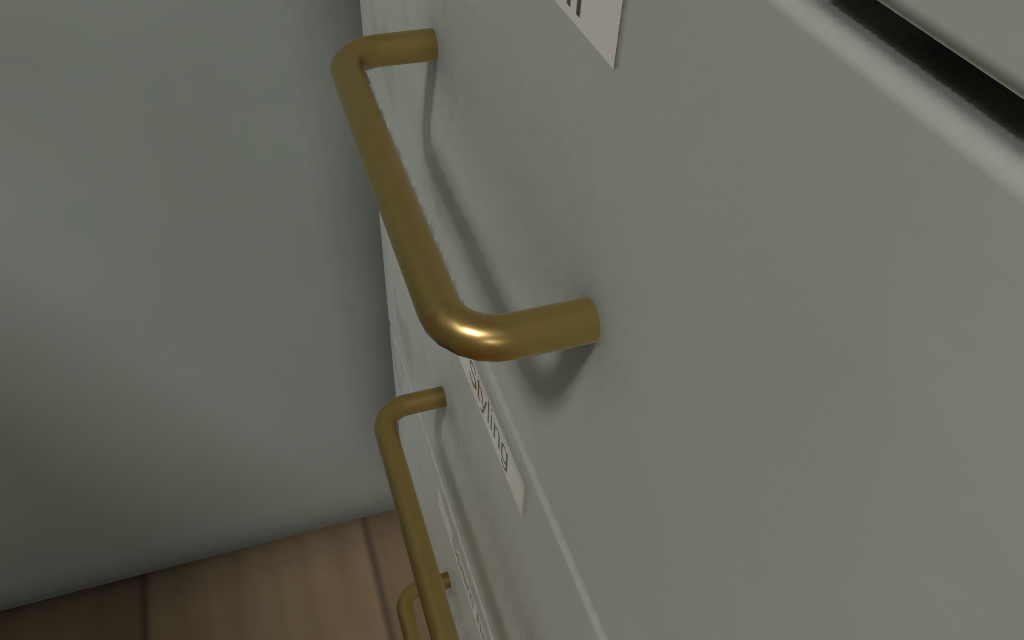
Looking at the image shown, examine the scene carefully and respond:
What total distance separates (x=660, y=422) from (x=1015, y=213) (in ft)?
0.285

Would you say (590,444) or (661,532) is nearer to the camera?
(661,532)

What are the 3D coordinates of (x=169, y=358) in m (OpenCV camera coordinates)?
(-0.220, 0.025, 0.529)

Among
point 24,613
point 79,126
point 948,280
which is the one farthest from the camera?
point 24,613

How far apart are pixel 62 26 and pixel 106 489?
0.346 meters

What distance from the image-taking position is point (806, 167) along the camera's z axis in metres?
0.096

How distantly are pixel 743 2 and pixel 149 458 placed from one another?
57.9cm

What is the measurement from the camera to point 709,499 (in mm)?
138

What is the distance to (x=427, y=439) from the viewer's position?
18.71 inches

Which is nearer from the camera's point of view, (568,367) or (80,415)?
(568,367)

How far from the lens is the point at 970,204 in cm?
7.5

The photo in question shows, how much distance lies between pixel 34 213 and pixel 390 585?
39.6 cm

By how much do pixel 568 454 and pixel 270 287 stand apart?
1.155 feet

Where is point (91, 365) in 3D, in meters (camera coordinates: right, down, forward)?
(-0.261, 0.028, 0.513)

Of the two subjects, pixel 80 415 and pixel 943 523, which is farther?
pixel 80 415

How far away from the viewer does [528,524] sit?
27.0cm

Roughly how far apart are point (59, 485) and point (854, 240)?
24.09 inches

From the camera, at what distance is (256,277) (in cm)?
50.8

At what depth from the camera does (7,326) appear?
475 millimetres

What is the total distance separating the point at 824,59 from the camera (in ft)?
0.294

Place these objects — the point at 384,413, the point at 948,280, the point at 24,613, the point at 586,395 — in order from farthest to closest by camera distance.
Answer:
the point at 24,613 → the point at 384,413 → the point at 586,395 → the point at 948,280

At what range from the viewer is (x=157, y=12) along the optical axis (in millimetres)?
386

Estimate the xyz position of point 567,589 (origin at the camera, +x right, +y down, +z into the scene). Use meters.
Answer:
(0.016, 0.078, 0.239)
